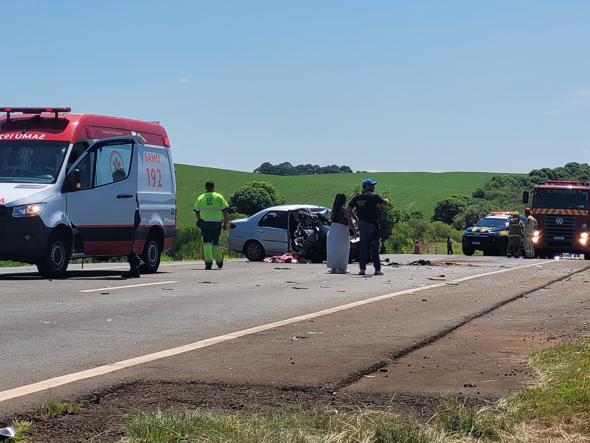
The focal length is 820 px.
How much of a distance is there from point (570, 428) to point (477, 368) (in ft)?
6.43

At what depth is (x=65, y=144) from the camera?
558 inches

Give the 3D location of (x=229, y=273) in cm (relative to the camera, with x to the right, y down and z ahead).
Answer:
(-131, 104, 1627)

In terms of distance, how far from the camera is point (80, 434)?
13.1ft

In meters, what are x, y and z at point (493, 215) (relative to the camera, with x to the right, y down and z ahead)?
(7.95, -0.25, 32.66)

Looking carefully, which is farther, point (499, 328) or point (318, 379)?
point (499, 328)

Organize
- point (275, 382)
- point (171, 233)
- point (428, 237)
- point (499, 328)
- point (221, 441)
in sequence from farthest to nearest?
point (428, 237) → point (171, 233) → point (499, 328) → point (275, 382) → point (221, 441)

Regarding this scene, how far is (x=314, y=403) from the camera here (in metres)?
4.71

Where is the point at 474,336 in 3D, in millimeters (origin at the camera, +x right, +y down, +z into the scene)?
(1697, 1089, 7741)

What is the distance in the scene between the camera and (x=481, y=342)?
7350 mm

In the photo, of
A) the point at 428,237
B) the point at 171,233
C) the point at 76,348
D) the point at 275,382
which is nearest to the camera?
the point at 275,382

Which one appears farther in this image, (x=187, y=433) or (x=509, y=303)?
(x=509, y=303)

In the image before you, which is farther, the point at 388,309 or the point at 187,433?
the point at 388,309

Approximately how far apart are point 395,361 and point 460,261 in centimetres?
1720

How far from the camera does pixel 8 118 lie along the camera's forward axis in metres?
14.7

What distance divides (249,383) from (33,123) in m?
10.6

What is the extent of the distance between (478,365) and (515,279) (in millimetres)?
9837

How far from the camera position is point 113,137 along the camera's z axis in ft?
50.1

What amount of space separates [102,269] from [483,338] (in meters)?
11.4

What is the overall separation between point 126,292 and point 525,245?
1983 cm

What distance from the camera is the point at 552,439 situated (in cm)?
382

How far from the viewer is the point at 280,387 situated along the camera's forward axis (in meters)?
5.18

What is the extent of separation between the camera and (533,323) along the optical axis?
866cm
